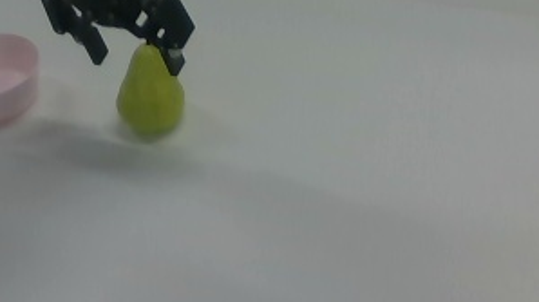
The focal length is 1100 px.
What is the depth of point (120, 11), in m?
1.021
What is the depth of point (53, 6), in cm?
106.7
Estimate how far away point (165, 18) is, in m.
0.997
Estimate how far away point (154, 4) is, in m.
0.988
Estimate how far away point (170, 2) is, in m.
1.002
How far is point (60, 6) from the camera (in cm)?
107.6
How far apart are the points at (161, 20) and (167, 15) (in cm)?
0.8
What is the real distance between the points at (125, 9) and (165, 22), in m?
0.041
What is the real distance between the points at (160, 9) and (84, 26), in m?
0.100
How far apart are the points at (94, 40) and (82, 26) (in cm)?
4.7
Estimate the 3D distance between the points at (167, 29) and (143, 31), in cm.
2.6
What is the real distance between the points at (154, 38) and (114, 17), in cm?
4.3
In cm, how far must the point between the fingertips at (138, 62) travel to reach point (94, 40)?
4.9
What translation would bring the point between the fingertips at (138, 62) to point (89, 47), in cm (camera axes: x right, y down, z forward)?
-4.9, -1.4, 0.2
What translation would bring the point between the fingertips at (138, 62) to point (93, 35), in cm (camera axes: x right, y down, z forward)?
-4.5, -2.7, 0.6
